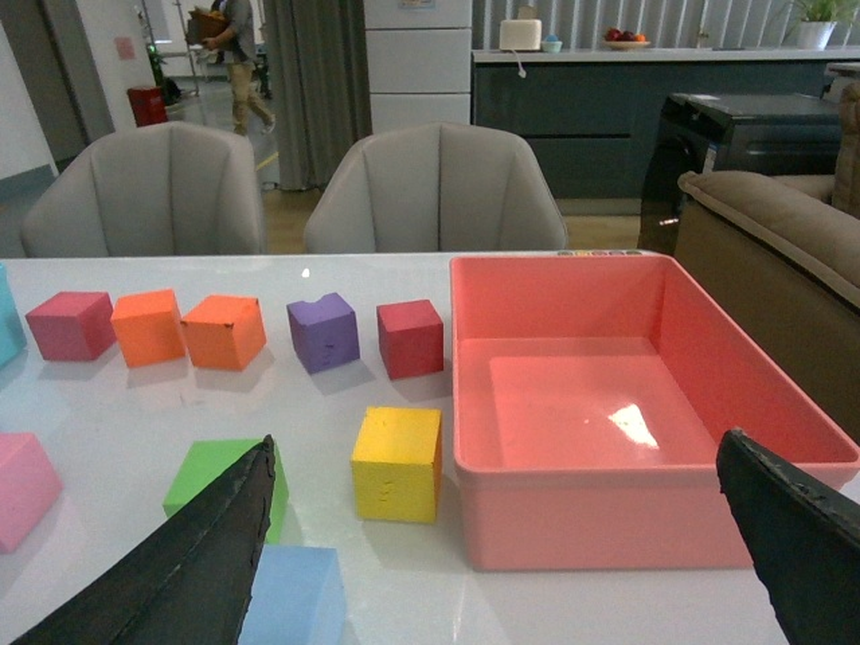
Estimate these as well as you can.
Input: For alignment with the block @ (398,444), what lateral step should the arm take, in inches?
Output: Approximately 1.3 in left.
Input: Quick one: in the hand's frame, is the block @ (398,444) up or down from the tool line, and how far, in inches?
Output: Go 7.9 in down.
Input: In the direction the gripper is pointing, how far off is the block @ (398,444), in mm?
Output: Around 222 mm to go.
